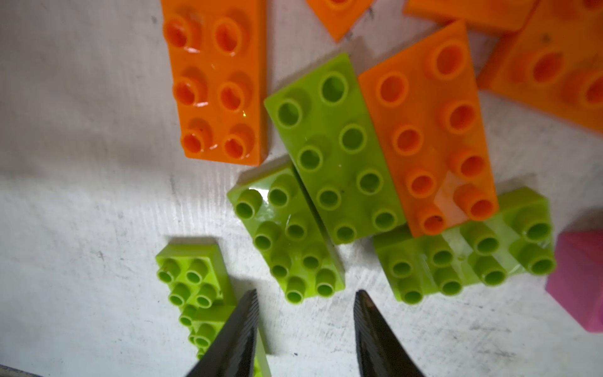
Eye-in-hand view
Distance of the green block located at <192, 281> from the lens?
approximately 11.0 cm
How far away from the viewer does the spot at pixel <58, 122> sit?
approximately 10.0 cm
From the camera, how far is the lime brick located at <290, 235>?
approximately 8.9 cm
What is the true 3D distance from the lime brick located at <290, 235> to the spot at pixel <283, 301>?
approximately 6.2 cm
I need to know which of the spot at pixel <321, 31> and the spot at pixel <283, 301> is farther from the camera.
the spot at pixel <283, 301>
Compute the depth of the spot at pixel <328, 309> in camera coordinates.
approximately 12.8 cm
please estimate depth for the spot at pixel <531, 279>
approximately 10.7 cm
